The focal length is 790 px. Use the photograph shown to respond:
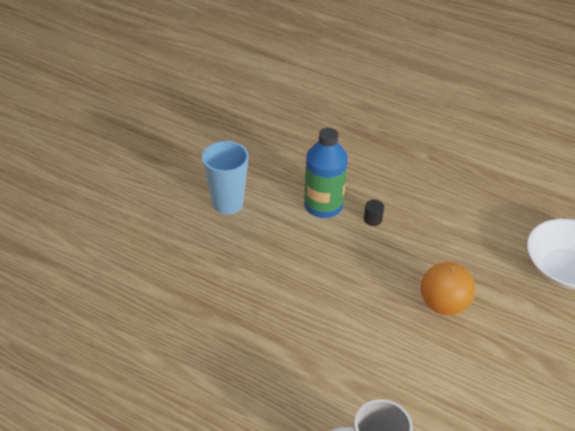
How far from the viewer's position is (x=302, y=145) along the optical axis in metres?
1.419

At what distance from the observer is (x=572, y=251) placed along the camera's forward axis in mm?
1245

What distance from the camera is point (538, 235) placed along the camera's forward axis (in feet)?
4.054

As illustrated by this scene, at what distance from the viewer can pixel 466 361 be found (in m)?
1.102

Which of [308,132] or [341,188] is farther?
[308,132]

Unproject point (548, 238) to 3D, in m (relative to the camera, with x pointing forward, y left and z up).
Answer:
(1.246, -0.411, -0.036)

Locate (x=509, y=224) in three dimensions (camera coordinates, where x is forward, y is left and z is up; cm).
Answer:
(129.0, -36.3, -1.5)

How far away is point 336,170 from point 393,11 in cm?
66.5

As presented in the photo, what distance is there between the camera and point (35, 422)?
1024 millimetres

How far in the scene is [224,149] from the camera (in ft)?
4.165

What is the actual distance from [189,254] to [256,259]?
10.6cm

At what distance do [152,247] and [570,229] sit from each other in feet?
2.165

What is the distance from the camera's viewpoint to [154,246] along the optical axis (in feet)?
4.076

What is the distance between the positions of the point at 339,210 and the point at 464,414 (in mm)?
398

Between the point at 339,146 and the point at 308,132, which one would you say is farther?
the point at 308,132

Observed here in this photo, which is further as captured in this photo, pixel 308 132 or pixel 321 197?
pixel 308 132

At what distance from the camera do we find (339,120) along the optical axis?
4.826 feet

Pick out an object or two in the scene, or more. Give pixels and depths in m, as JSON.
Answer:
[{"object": "bottle", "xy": [325, 175], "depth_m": 1.225}, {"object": "cup", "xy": [225, 181], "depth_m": 1.231}, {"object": "cap", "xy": [374, 213], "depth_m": 1.261}]
